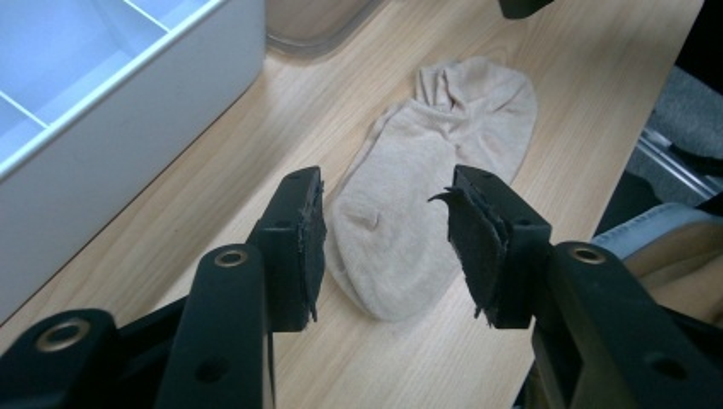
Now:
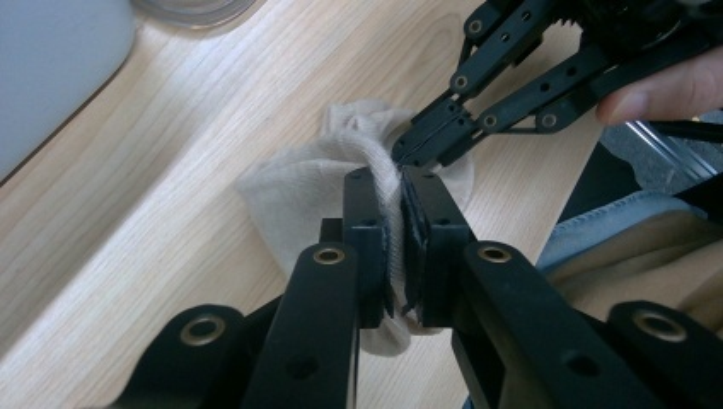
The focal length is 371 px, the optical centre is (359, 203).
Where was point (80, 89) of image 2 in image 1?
[228, 98]
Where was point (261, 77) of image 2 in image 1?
[352, 94]
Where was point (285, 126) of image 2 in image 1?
[371, 131]
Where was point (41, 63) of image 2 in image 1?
[218, 74]
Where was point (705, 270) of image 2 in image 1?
out of view
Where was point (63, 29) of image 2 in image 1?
[236, 51]
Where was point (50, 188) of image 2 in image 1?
[199, 171]
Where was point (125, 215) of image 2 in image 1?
[252, 193]
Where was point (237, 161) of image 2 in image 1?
[335, 156]
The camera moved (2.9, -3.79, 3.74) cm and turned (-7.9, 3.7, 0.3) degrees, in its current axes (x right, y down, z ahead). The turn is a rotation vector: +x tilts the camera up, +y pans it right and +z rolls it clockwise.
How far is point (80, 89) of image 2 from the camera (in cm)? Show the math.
Same point in image 1: (228, 98)
Lens distortion: small
Without the rotation = (228, 98) rotated by (7.9, -3.7, -0.3) degrees = (192, 37)
Parallax in x = 192 - 80 = 112 px
Pixels from centre = 192 - 359 = -167 px
Depth = (focal length × move right - pixels from centre × move ahead) / parallax = (371 × 2.9 - (-167) × 3.74) / 112 = (1075.9 - (-624.58)) / 112 = 1700.48 / 112 = 15.2 cm
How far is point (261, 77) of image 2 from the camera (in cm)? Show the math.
Same point in image 1: (352, 94)
Lens distortion: small
Without the rotation = (352, 94) rotated by (7.9, -3.7, -0.3) degrees = (326, 35)
Parallax in x = 326 - 261 = 65 px
Pixels from centre = 326 - 359 = -33 px
Depth = (focal length × move right - pixels from centre × move ahead) / parallax = (371 × 2.9 - (-33) × 3.74) / 65 = (1075.9 - (-123.42)) / 65 = 1199.32 / 65 = 18.5 cm
